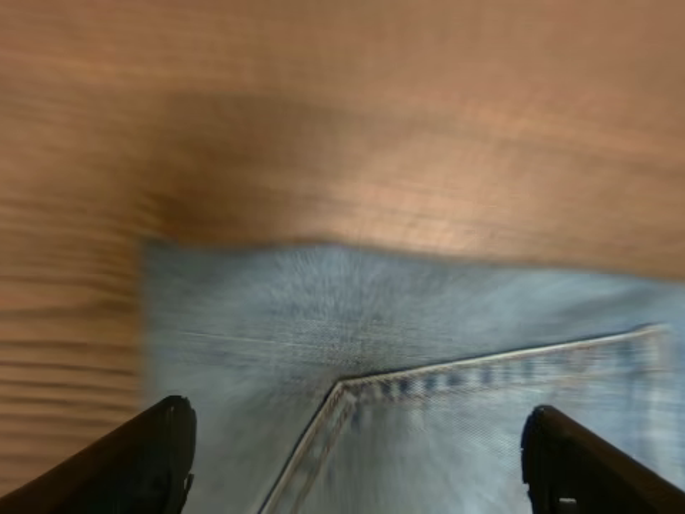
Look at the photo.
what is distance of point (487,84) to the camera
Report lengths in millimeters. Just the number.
175
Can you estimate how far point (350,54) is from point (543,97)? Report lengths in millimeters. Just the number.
77
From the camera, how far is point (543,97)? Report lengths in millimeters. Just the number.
178
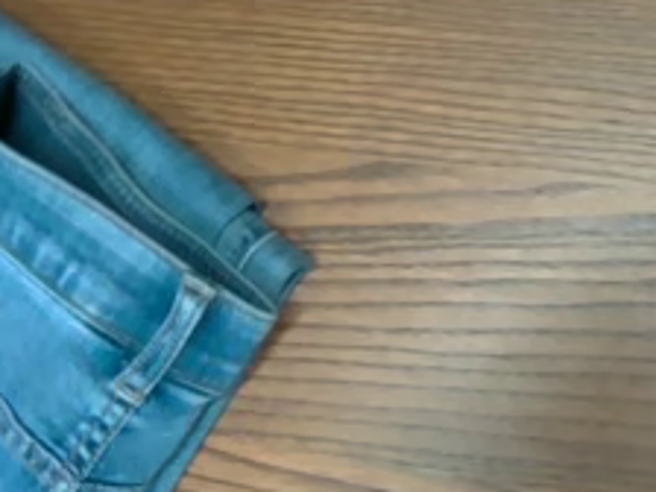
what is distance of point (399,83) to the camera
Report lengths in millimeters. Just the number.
386
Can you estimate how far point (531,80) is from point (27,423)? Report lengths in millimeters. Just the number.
240
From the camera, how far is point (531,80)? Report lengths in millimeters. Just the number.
371
